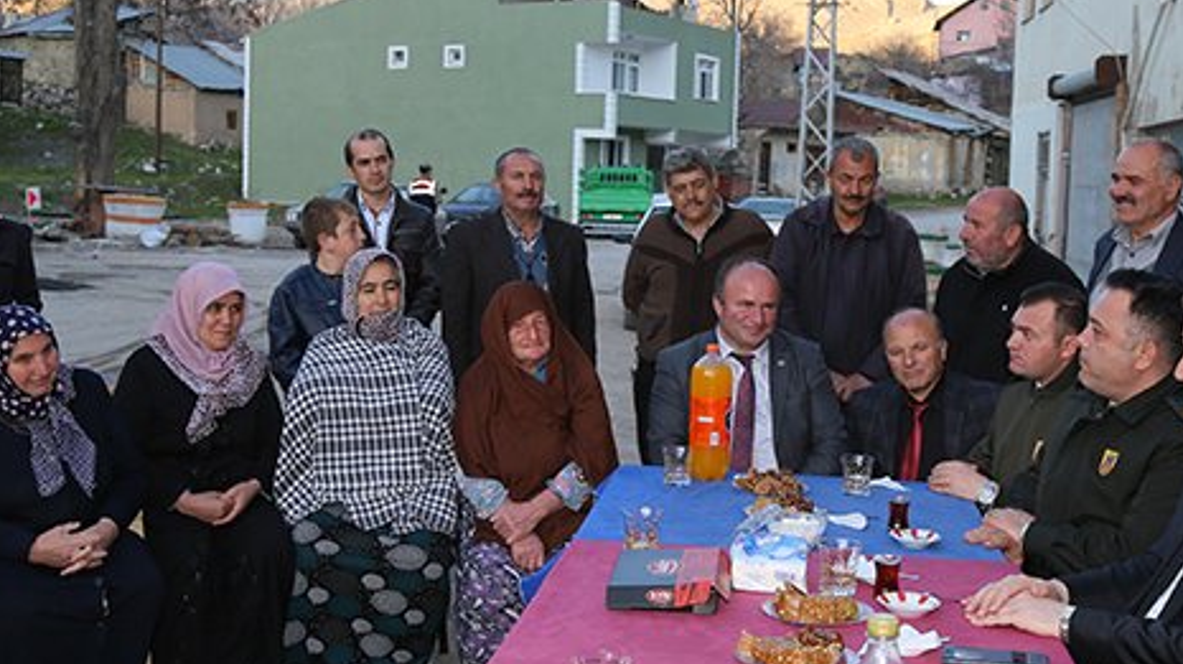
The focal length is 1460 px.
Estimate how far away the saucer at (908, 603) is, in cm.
315.4
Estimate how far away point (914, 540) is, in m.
3.849
